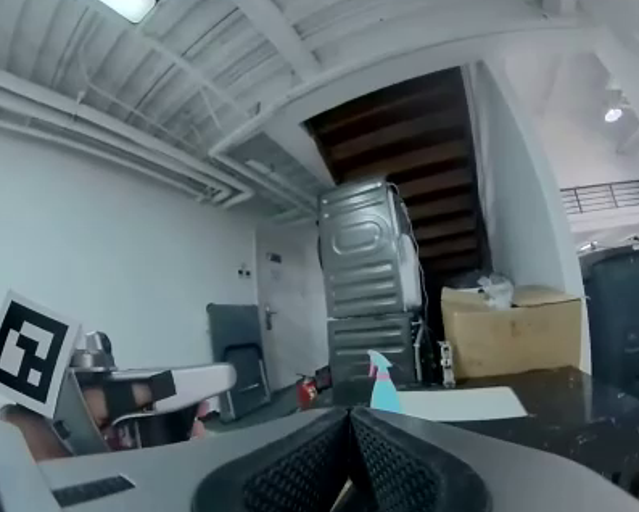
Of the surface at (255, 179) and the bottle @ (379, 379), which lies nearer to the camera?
The bottle @ (379, 379), I think.
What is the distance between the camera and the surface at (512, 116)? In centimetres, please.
Somewhere near 102.4 cm.
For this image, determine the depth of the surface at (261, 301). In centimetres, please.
Maybe 279.0 cm.
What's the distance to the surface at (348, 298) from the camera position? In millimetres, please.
Looks like 1359 mm.
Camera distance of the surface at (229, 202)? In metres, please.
About 2.535 m from the camera.
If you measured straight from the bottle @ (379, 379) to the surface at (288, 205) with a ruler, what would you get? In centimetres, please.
283.6 cm
